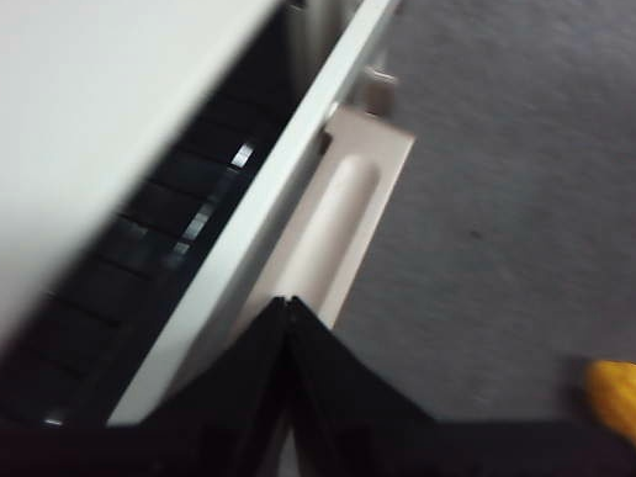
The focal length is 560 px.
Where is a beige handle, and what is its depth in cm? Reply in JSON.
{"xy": [313, 264], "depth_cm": 15.5}
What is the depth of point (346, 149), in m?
0.170
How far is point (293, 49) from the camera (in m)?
0.234
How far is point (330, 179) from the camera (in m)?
0.165
